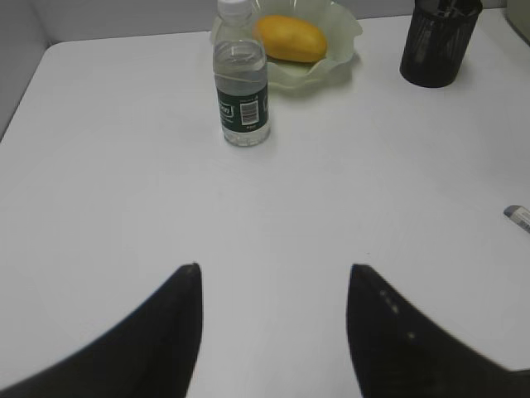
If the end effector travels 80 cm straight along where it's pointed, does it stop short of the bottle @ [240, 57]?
nope

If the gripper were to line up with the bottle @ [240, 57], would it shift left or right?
left

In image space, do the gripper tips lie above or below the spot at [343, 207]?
below

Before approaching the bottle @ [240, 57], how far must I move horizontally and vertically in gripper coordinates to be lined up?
left: 3.1 cm, up: 4.6 cm

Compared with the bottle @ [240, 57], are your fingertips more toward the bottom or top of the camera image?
bottom

